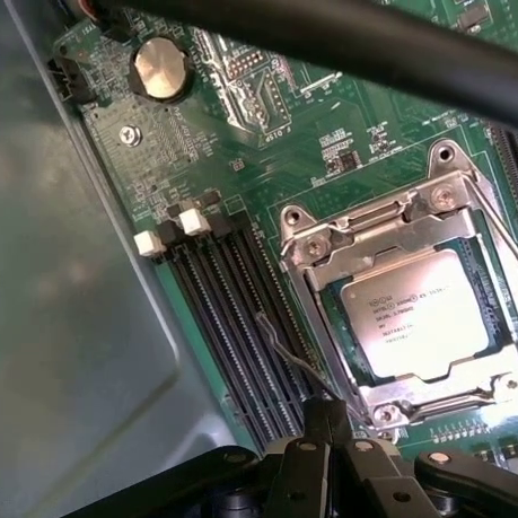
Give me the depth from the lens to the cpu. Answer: 15.2 centimeters
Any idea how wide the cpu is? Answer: 4.2 centimeters
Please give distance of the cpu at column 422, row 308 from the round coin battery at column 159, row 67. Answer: 12.4 centimeters
